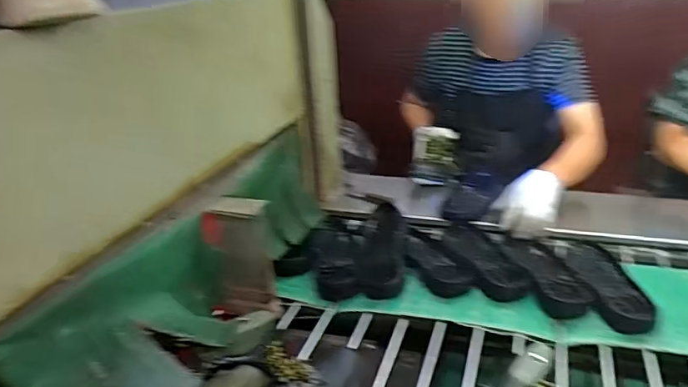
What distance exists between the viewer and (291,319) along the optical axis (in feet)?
3.086

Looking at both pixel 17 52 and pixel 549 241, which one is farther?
pixel 549 241

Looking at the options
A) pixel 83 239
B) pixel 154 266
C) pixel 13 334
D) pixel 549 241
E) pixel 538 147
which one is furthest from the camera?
pixel 538 147

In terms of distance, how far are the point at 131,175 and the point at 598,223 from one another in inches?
47.93

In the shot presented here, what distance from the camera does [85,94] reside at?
2.237 ft

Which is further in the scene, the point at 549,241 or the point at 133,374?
the point at 549,241

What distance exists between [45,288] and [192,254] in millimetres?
242

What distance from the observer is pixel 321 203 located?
51.69 inches

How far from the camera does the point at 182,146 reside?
0.832 m

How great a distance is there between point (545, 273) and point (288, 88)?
0.655m

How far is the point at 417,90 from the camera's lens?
5.331ft

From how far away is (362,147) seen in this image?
168.1 centimetres

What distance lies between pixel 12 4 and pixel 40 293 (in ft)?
0.987

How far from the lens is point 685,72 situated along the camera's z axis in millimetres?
1356

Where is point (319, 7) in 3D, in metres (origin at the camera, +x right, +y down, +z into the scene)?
(-0.047, -0.403, 1.229)

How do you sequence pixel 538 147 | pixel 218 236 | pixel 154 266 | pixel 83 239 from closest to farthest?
pixel 83 239 → pixel 154 266 → pixel 218 236 → pixel 538 147

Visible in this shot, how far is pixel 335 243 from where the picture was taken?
1.143 meters

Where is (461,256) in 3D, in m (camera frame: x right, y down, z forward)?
(0.243, 0.130, 1.050)

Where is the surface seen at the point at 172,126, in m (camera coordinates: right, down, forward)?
(-0.246, -0.093, 0.807)

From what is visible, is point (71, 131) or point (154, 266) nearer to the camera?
point (71, 131)

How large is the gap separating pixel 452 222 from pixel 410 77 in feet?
2.187

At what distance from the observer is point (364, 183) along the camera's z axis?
1.445 meters

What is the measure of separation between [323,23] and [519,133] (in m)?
0.599
